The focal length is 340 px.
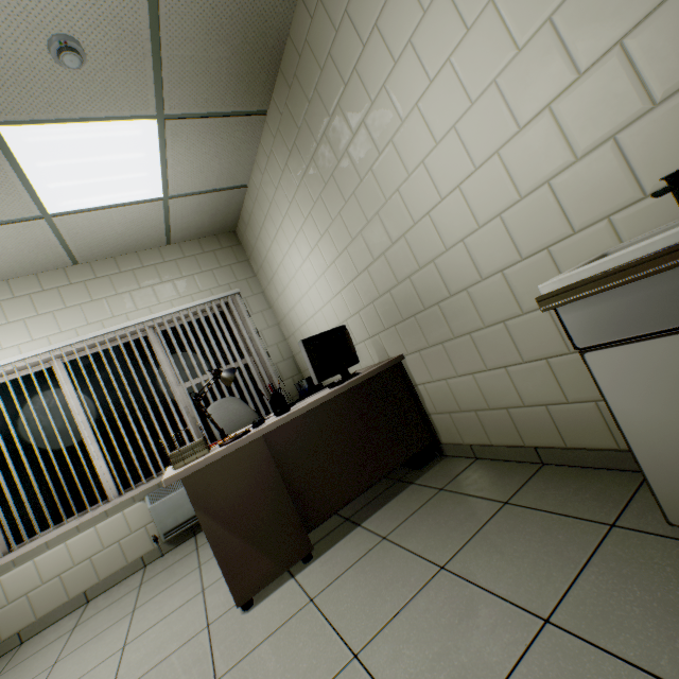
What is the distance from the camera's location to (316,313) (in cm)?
365

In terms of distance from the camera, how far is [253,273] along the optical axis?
15.5 feet

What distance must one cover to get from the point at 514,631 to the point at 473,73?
86.2 inches

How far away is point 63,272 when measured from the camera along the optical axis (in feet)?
12.5

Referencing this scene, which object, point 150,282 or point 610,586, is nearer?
point 610,586

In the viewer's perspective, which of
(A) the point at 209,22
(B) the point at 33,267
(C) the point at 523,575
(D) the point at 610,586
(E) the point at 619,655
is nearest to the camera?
(E) the point at 619,655

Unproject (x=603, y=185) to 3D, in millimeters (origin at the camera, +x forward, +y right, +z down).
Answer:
(1296, 1006, -589)

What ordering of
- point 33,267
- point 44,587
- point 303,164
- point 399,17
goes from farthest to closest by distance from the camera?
point 33,267
point 44,587
point 303,164
point 399,17

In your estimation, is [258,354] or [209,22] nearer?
[209,22]

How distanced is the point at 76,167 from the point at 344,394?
8.97 feet

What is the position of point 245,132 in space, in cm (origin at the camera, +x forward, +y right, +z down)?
(311, -86, -190)

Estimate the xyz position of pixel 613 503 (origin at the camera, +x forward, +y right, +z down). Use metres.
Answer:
(1.44, 1.16, 0.69)

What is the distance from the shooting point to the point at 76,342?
3.59 meters

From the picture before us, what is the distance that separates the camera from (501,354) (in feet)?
6.37

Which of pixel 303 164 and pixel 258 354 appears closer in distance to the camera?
pixel 303 164

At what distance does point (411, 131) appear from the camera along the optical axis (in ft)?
6.21

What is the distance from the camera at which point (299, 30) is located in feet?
7.61

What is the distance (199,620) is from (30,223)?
3.42 m

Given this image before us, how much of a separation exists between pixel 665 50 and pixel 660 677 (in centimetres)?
176

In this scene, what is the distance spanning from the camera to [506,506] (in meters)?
1.74

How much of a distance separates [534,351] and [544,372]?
12cm

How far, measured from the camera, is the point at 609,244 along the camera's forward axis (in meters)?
1.35

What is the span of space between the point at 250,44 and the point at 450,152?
1724 mm
